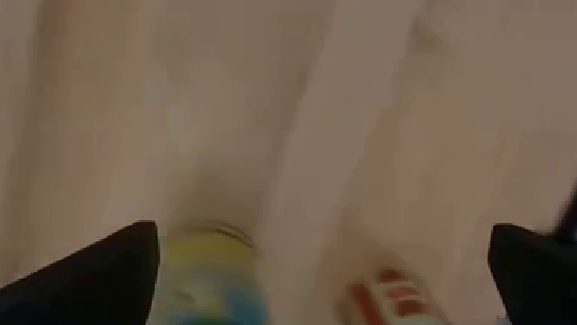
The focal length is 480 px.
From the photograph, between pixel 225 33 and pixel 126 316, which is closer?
pixel 126 316

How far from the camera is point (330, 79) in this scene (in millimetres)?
264

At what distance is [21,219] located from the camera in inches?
10.40

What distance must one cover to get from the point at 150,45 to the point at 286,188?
109 mm

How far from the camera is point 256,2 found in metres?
0.24

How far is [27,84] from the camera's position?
0.24 meters

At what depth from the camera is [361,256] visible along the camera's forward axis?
1.006 ft

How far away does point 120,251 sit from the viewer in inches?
3.38

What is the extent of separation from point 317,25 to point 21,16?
0.15 m

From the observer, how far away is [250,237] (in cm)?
28.9

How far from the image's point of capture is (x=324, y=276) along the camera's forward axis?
1.009 ft

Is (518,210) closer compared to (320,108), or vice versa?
(320,108)

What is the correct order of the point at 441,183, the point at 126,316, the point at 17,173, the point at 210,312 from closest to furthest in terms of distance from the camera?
the point at 126,316 < the point at 210,312 < the point at 17,173 < the point at 441,183

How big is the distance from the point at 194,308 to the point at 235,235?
7.0 centimetres

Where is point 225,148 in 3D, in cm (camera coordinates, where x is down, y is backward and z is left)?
(-0.8, -26.8, 3.5)

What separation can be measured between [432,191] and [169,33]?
0.18 m

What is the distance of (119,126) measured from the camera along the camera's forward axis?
25.5 centimetres

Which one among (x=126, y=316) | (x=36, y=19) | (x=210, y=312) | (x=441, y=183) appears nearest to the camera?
(x=126, y=316)

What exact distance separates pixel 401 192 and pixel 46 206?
0.21 metres

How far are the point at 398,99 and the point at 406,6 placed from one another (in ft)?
0.17

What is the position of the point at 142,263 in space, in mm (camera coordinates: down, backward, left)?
(20, -94, 29)

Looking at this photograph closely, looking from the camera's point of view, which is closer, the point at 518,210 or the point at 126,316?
the point at 126,316

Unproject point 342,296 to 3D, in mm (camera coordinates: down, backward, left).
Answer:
(88, -315, -36)
